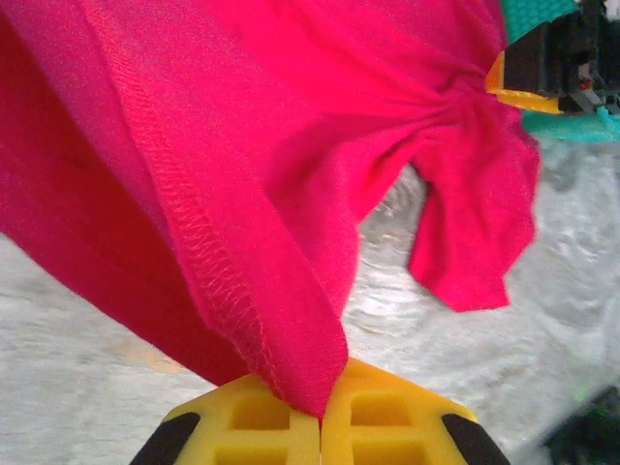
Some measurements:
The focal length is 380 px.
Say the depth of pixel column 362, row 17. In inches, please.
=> 13.8 inches, roughly.
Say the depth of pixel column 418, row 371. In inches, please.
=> 13.8 inches, roughly.
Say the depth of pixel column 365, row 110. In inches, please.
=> 13.7 inches, roughly.
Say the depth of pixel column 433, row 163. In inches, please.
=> 14.9 inches, roughly.
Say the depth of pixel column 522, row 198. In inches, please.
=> 17.1 inches, roughly.
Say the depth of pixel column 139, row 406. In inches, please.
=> 8.9 inches, roughly.
